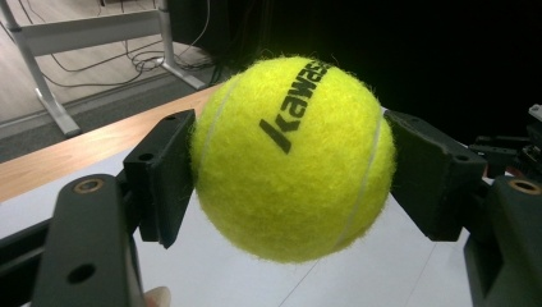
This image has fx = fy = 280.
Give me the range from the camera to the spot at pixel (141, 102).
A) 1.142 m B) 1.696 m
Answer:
B
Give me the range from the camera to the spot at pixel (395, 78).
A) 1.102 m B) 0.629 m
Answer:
A
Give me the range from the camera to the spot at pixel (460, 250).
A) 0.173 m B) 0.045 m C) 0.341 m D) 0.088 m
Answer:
C
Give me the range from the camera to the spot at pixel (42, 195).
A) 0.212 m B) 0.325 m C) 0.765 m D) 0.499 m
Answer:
B
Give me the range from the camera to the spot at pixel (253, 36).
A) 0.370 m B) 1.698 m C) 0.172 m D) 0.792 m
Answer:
B
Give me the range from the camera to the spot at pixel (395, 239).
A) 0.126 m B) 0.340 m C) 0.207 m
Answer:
B
